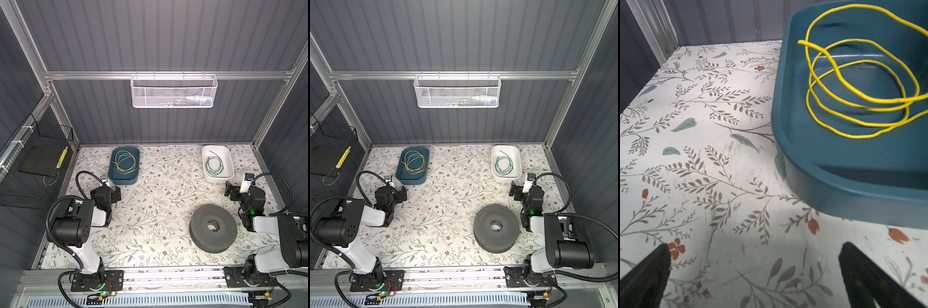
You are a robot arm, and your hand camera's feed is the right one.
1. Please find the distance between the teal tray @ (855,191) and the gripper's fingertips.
roughly 60 mm
